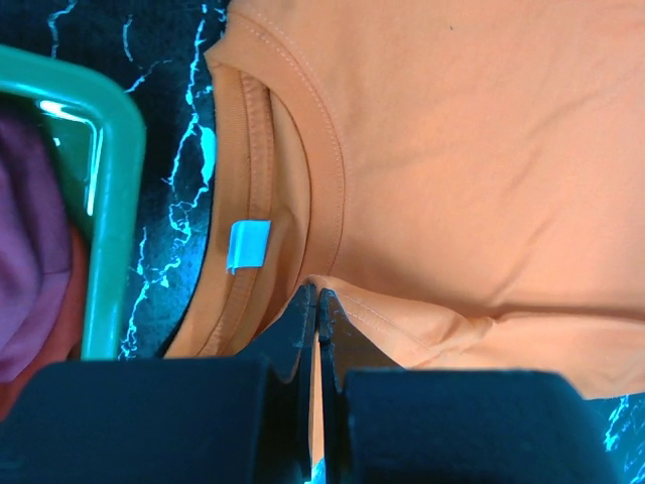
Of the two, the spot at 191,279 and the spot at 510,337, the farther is the spot at 510,337.
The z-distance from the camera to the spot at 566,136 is 275 mm.
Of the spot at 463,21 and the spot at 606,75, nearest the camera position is the spot at 463,21.
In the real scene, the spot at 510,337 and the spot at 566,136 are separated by 162 mm, point to point.
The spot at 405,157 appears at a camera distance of 232 mm.
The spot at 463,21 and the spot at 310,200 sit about 131 mm from each other.
